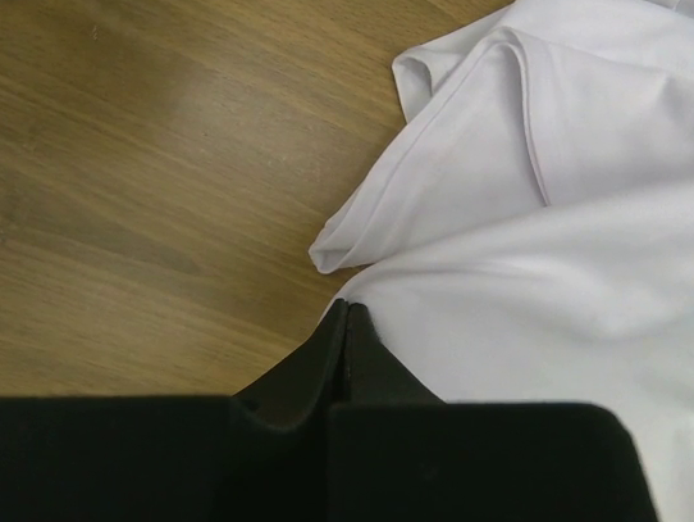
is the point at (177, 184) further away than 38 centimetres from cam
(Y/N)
N
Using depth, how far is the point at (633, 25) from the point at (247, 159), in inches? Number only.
7.1
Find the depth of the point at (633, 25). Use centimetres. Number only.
21.4
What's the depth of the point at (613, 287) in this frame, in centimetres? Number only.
22.1
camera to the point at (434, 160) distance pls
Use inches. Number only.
8.6
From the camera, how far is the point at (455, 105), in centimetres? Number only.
21.4
